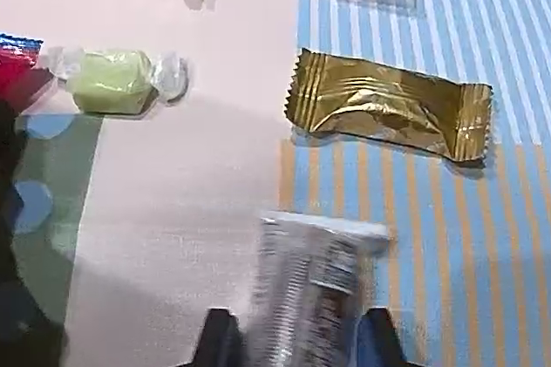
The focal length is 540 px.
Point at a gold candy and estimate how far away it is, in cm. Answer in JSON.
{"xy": [334, 93], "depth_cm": 15.2}
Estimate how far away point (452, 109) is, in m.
0.15
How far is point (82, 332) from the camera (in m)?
0.13
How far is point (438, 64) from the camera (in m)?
0.17
